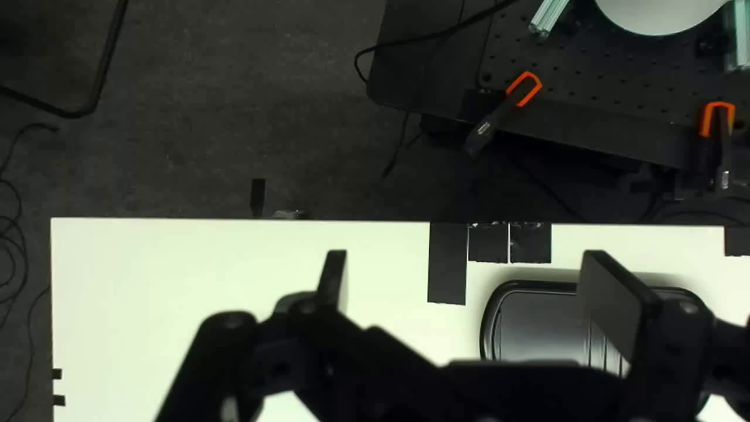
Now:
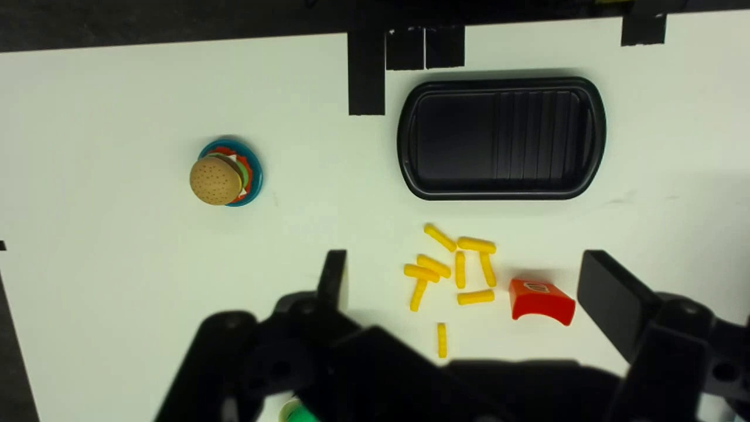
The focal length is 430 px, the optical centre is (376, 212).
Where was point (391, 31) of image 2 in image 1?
[474, 225]
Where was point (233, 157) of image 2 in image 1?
hidden
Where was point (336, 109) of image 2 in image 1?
[414, 296]
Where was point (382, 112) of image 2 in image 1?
[463, 303]
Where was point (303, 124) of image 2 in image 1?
[379, 308]
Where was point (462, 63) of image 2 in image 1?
[548, 260]
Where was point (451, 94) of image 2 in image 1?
[539, 293]
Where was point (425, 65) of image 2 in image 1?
[509, 260]
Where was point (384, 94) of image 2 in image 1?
[465, 285]
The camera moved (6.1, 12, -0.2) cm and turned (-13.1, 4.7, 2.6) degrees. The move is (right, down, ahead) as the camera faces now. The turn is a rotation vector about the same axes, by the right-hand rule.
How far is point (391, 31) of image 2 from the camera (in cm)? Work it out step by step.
Match in image 1: (474, 225)
Lens distortion: small
Corrected for the turn = (474, 225) rotated by (13.1, -4.7, -2.6) degrees = (437, 122)
Shift in y = 122 - 31 = 91 px
Pixels from centre = 122 - 212 = -90 px
Depth = (focal length * move down - pixels from centre * move ahead) / shift = (430 * 12 - (-90) * (-0.2)) / 91 = (5160 - 18) / 91 = 5142 / 91 = 56.5 cm
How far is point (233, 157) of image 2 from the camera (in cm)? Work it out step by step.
Match in image 1: hidden, so can't triangulate
Estimated depth ~ 59.8 cm
